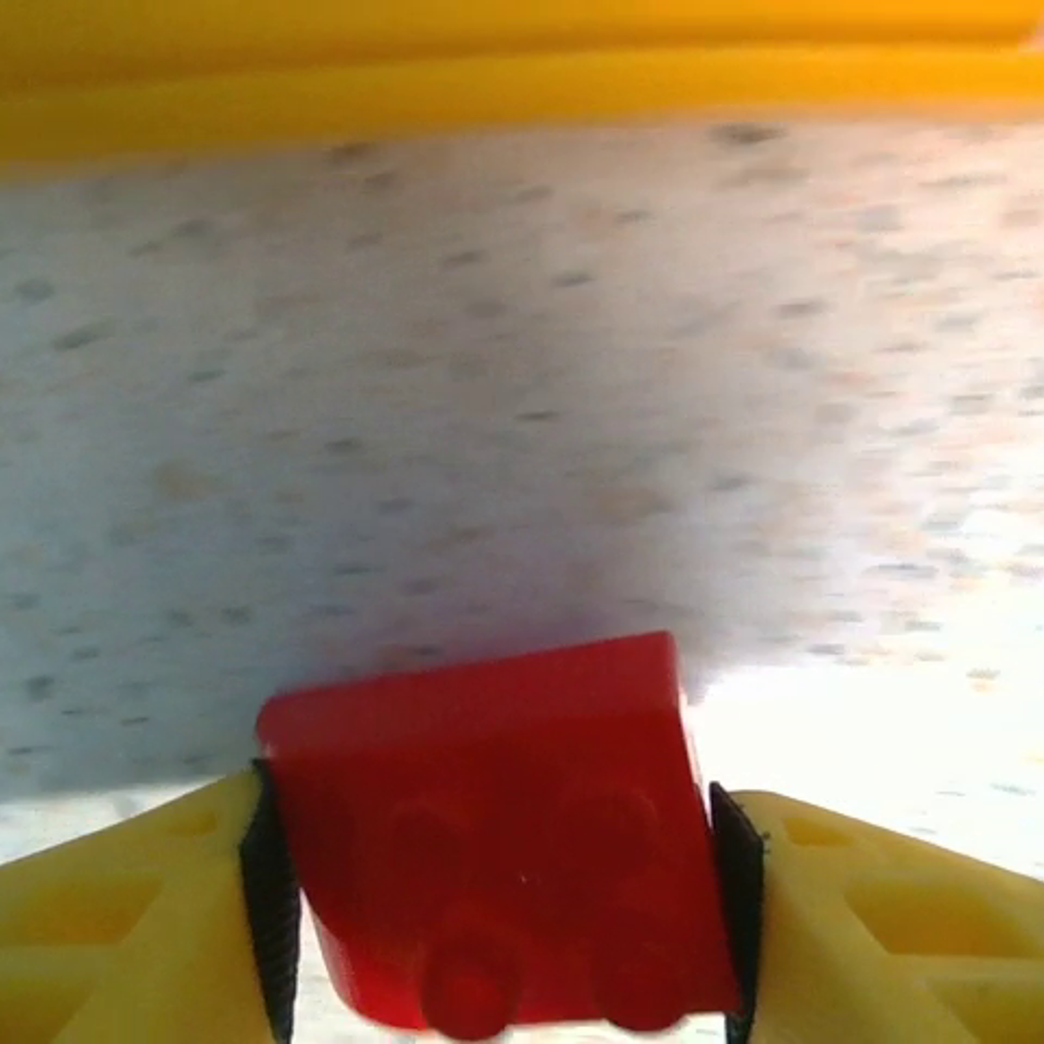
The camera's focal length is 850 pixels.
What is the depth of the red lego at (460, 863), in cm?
8.4
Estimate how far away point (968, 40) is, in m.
0.088
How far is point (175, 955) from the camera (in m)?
0.059
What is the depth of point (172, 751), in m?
0.101
